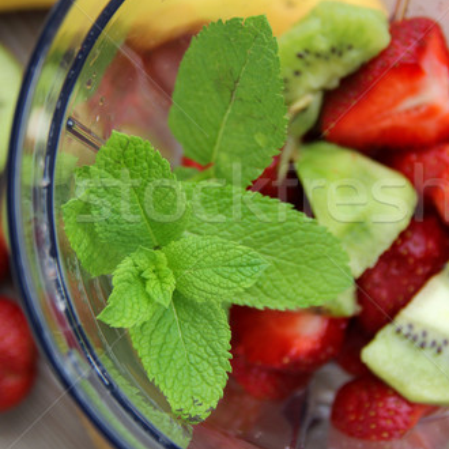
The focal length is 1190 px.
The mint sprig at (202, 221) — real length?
8.8 cm
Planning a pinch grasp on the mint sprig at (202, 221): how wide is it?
6.1 cm
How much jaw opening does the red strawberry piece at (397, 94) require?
3.6 cm
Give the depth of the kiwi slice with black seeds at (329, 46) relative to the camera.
29.6 cm
